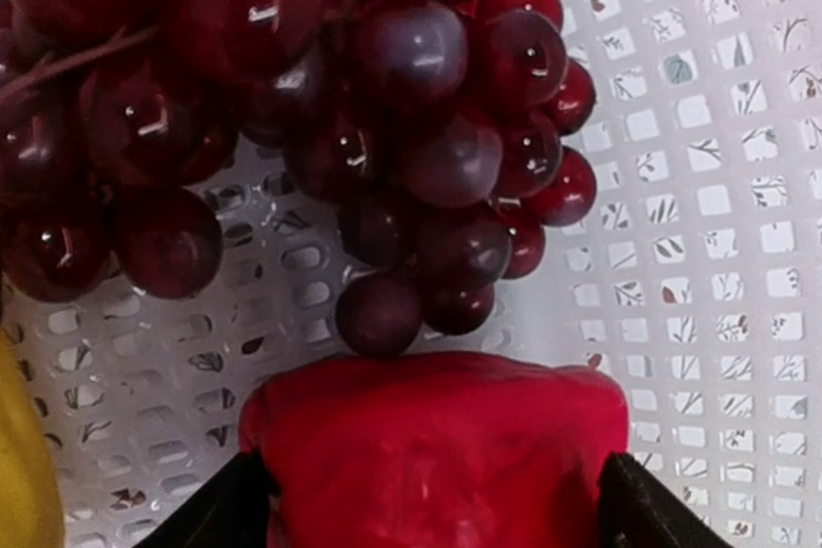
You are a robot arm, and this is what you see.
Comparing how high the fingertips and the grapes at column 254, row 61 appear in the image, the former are lower.
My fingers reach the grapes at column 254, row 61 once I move 2.2 centimeters to the left, 7.9 centimeters up and 0.1 centimeters back.
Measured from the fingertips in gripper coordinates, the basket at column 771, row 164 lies 7.2 centimeters to the right, 5.7 centimeters up and 2.8 centimeters forward.
